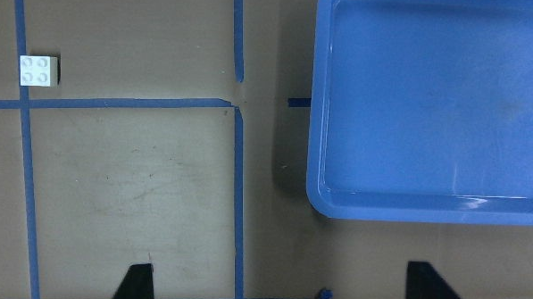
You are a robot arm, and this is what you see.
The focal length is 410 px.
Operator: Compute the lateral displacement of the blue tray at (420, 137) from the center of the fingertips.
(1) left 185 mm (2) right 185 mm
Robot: 2
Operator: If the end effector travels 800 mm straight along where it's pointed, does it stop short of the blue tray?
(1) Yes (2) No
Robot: 2
